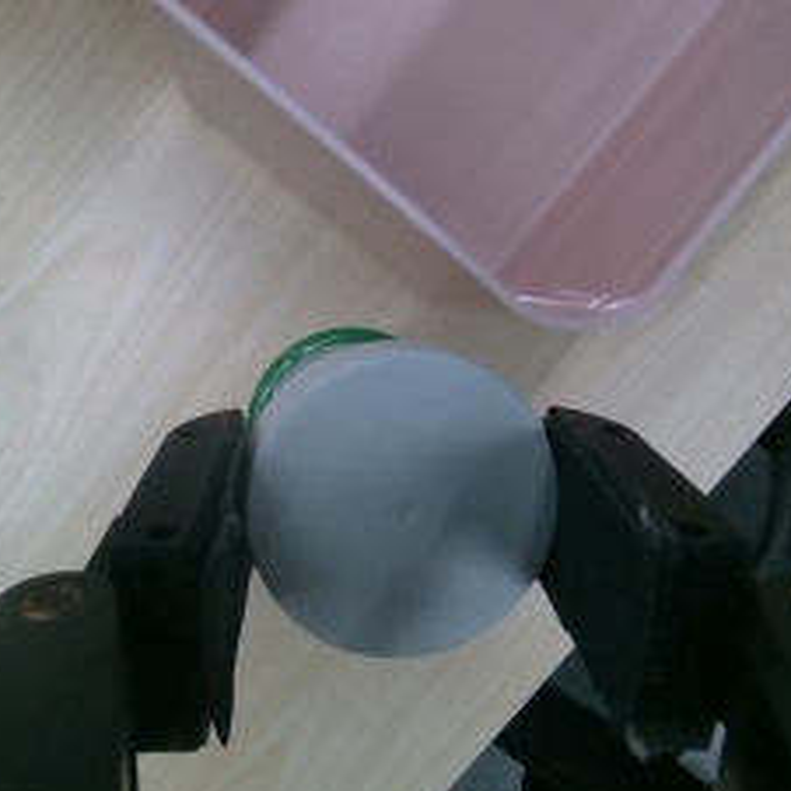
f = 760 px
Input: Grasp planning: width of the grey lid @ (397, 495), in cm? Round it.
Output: roughly 4 cm
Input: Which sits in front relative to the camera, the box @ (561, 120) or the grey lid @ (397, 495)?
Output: the grey lid
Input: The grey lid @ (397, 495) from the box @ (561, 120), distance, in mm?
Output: My estimate is 241 mm.
